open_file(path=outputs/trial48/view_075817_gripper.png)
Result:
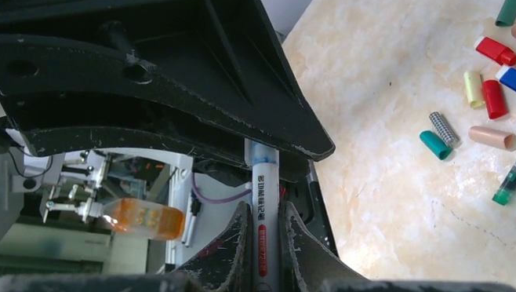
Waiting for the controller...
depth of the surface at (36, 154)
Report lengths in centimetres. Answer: 14.6 cm
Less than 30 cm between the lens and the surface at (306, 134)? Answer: yes
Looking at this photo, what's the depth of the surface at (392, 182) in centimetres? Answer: 33.0 cm
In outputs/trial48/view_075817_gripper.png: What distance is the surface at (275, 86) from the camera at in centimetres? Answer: 14.3 cm
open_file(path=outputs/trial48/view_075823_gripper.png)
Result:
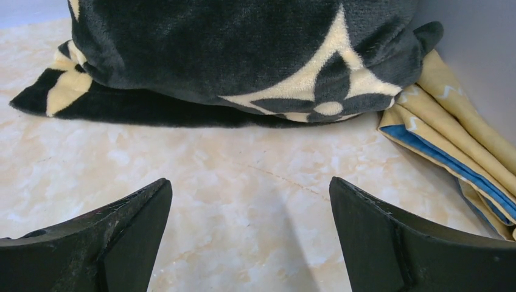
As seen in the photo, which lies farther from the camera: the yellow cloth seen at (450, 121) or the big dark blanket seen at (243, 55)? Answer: the yellow cloth
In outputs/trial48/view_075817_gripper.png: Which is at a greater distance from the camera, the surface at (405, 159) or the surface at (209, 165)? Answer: the surface at (209, 165)
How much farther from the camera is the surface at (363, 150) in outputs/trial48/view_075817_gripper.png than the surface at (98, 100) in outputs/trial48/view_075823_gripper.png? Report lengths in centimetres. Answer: 9.0 cm
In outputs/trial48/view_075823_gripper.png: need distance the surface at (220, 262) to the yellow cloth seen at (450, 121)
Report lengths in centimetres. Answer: 22.8 cm
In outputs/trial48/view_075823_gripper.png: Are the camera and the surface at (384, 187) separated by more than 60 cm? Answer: no
